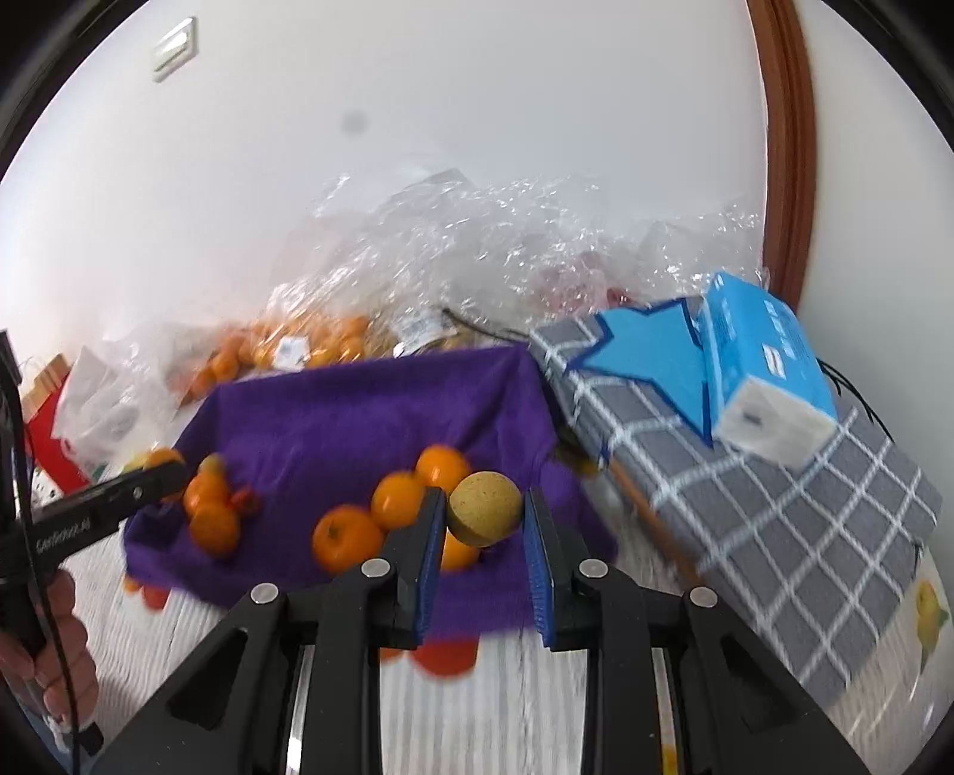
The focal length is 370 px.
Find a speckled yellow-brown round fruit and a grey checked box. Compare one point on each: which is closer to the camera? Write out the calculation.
Speckled yellow-brown round fruit: at (485, 508), depth ≈ 11.0 cm
Grey checked box: at (776, 495), depth ≈ 17.1 cm
Depths: 11.0 < 17.1
Answer: speckled yellow-brown round fruit
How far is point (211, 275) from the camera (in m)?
0.403
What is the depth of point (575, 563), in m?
0.080
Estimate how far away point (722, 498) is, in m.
0.160
